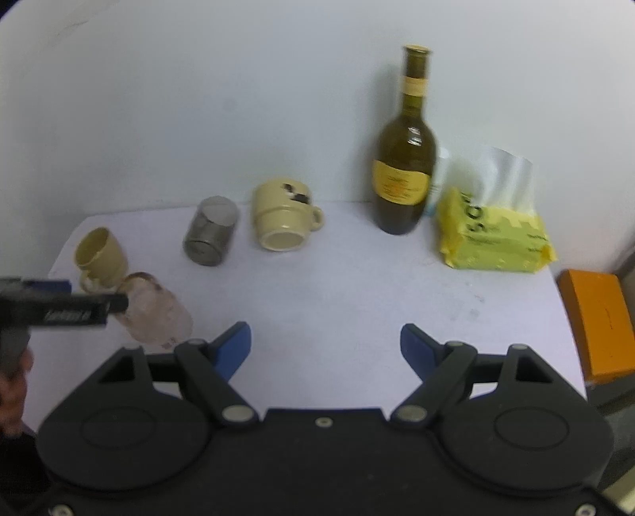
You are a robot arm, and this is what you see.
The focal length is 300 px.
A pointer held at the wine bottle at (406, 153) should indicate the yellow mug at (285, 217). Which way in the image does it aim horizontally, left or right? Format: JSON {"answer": "left"}
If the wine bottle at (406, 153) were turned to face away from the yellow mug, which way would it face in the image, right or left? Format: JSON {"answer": "right"}
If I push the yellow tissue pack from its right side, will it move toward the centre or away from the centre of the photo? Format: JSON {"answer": "toward the centre"}
